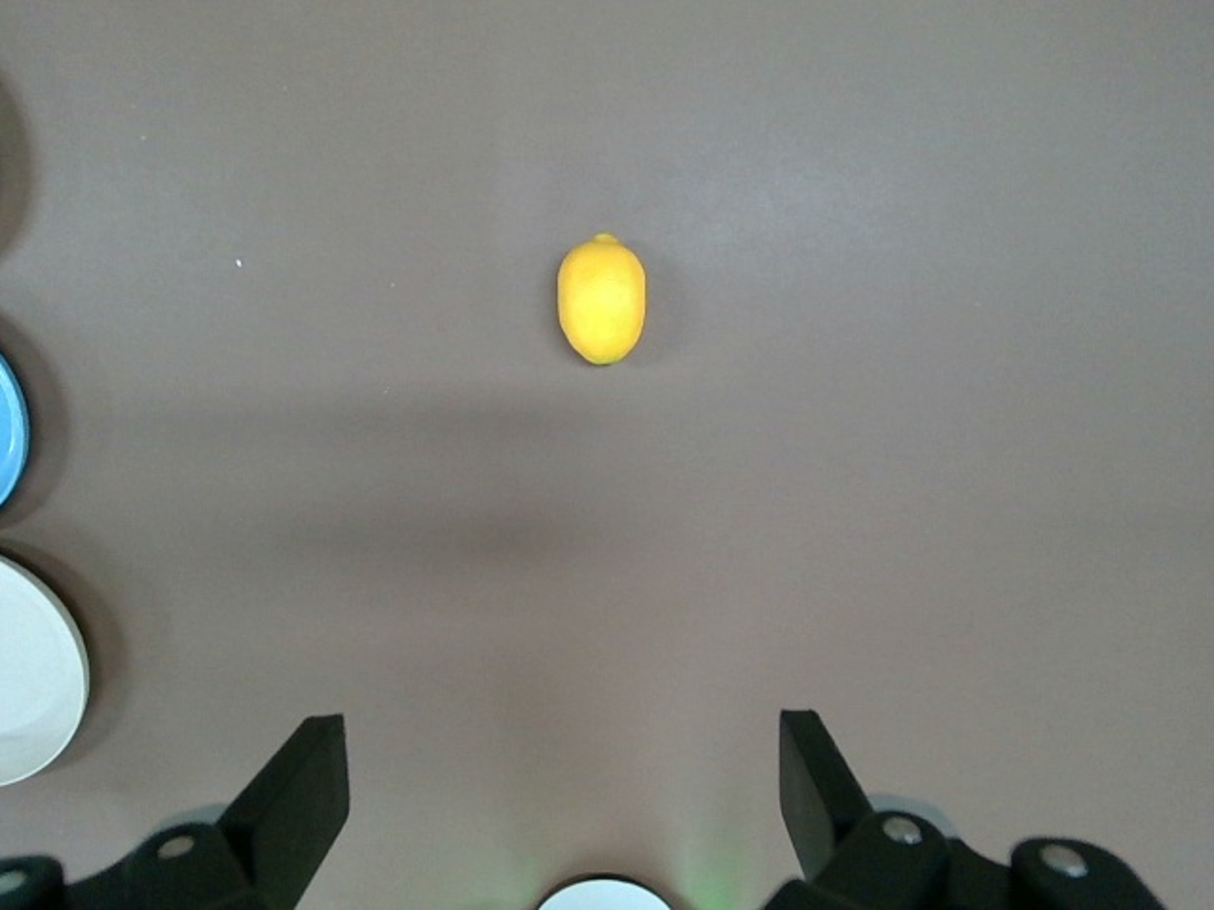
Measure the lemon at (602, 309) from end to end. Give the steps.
Actual size ≈ 9.1 cm
Endpoints: (602, 234), (602, 364)
Size in pixels = 364 - 234 = 130 px
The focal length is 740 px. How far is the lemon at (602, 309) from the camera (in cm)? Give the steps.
Depth = focal length · actual size / size in pixels = 740 · 9.1 / 130 = 51.8 cm
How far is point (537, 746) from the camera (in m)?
0.64
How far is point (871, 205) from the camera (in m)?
0.54
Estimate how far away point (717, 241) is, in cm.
54.5
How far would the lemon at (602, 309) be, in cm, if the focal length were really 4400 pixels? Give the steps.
Depth = focal length · actual size / size in pixels = 4400 · 9.1 / 130 = 308.0 cm
